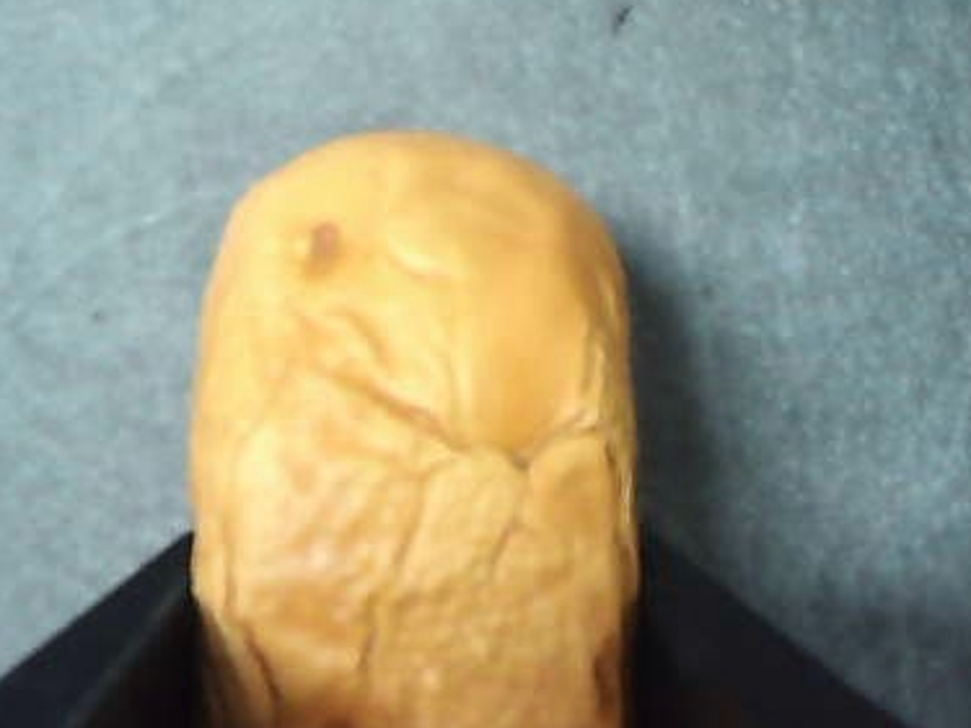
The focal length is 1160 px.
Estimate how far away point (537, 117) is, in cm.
16.0
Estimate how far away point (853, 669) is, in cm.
14.6
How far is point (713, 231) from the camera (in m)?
0.156
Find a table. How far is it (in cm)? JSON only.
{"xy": [904, 63], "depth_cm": 15.7}
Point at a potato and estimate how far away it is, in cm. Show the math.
Pixel: (418, 506)
Edge pixels: (195, 524), (635, 524)
Size in pixels = 635 - 195 = 440 px
Physical size ≈ 4.0 cm
Depth = focal length · physical size / size in pixels = 1160 · 4.0 / 440 = 10.5 cm
